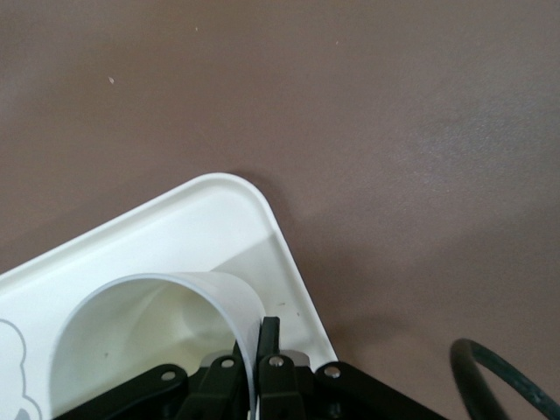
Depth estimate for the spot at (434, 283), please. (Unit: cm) 18.5
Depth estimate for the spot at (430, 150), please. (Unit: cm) 18.9
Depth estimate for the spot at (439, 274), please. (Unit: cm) 18.5
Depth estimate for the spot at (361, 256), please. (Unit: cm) 19.1
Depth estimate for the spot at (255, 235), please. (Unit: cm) 19.7
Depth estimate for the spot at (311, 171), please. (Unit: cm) 19.8
